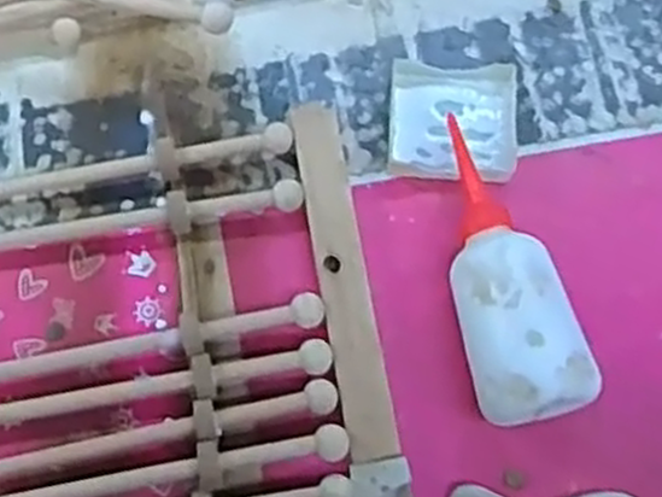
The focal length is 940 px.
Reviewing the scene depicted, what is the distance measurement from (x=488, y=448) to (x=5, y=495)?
26.6 centimetres

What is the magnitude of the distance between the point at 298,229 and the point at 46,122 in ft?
0.564

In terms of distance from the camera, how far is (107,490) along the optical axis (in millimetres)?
502

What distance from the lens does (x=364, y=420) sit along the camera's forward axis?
508 mm

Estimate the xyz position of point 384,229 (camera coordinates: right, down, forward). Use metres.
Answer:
(0.031, -0.011, 0.563)

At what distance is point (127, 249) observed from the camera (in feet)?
1.806

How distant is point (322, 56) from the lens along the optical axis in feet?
1.964

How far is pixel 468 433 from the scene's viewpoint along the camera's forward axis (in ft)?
1.698

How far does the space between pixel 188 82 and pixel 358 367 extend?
0.210m

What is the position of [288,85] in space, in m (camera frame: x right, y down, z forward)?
(-0.027, -0.102, 0.589)

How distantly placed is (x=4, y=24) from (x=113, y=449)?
276 millimetres

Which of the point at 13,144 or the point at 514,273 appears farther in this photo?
the point at 13,144

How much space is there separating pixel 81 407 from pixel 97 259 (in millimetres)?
88

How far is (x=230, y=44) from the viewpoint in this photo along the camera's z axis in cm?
59.7

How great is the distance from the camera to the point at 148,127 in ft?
1.885

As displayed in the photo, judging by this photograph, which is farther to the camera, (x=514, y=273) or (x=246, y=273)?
(x=246, y=273)

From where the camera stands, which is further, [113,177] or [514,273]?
[113,177]

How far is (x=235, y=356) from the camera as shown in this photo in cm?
52.9

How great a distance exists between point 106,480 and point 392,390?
0.164 m

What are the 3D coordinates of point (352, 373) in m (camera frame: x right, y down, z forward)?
(0.012, 0.069, 0.517)

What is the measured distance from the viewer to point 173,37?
0.596m
